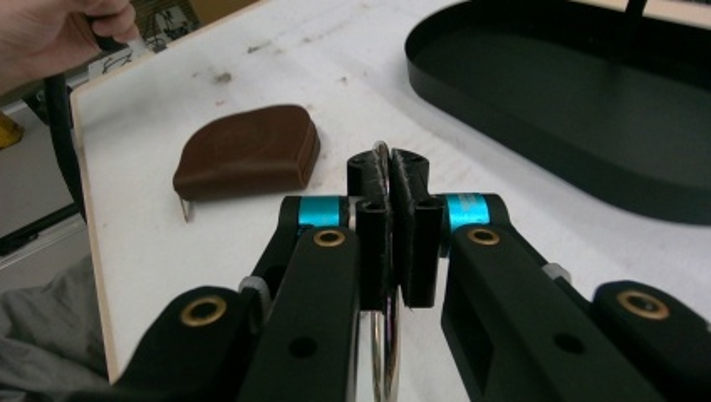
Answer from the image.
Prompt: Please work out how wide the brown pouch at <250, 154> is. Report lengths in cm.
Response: The breadth of the brown pouch at <250, 154> is about 10.7 centimetres.

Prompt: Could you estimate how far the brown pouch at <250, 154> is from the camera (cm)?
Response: The brown pouch at <250, 154> is at a depth of 27.0 centimetres.

